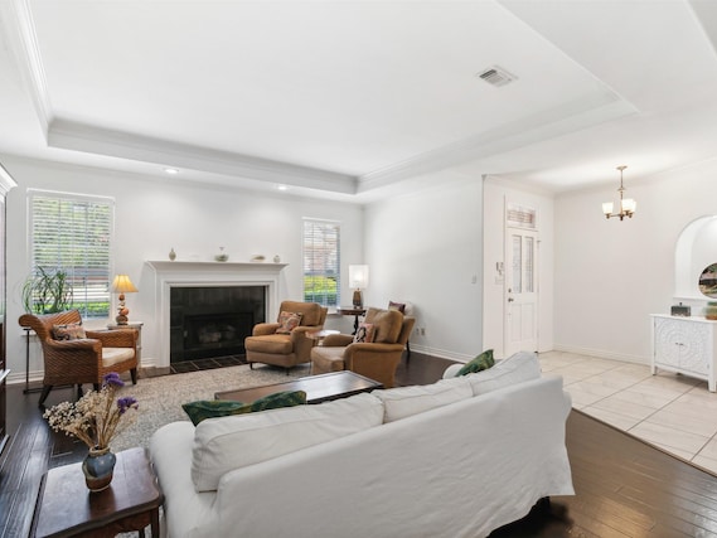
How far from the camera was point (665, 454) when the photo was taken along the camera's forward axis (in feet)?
9.25

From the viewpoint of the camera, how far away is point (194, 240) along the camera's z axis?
5.80m

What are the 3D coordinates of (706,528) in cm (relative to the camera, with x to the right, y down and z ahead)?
(180, 134, 201)

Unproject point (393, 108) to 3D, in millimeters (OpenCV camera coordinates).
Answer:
(344, -1558, 3805)

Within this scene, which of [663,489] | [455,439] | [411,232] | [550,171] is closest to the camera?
[455,439]

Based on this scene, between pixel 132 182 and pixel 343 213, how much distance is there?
3.45m

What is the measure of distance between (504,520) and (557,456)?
0.52m

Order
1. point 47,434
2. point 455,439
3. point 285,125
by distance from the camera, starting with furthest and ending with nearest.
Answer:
point 285,125, point 47,434, point 455,439

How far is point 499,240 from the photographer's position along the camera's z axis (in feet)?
18.6

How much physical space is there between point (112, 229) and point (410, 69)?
14.3 ft

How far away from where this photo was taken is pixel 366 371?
13.4ft

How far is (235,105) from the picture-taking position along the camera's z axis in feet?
12.3

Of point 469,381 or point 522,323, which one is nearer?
point 469,381

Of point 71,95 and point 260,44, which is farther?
point 71,95

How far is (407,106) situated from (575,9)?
6.08 ft

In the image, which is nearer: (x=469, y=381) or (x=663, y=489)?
(x=469, y=381)

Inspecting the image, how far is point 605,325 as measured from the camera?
591 centimetres

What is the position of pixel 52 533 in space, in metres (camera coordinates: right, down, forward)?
(-0.92, 0.79, 1.17)

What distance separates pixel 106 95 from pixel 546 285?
21.1ft

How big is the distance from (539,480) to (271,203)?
5.54 meters

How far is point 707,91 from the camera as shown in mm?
2902

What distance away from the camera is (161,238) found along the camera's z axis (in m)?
5.53

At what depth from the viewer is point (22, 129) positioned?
370cm
